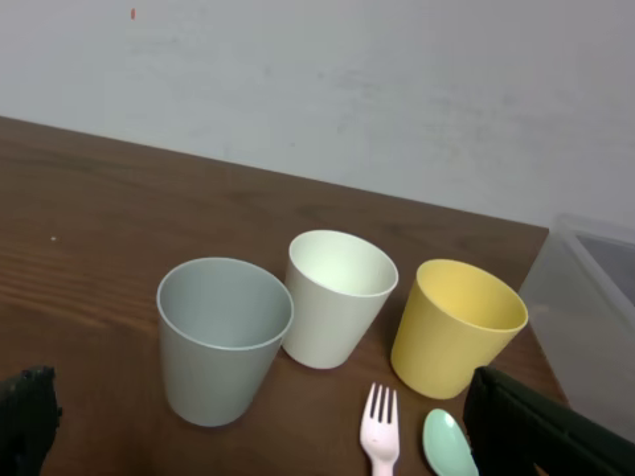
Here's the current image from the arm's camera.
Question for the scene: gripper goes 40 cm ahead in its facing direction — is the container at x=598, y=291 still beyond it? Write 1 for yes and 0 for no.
0
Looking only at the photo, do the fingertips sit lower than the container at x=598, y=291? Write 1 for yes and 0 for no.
1
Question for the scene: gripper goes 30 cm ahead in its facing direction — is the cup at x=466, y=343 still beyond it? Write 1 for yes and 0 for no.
0
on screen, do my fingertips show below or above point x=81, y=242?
below
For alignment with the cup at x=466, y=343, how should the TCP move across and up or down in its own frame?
right 13.7 cm, down 11.1 cm
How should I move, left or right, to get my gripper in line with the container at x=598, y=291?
right
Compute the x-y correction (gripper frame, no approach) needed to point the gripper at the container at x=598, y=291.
right 25.6 cm, down 10.3 cm
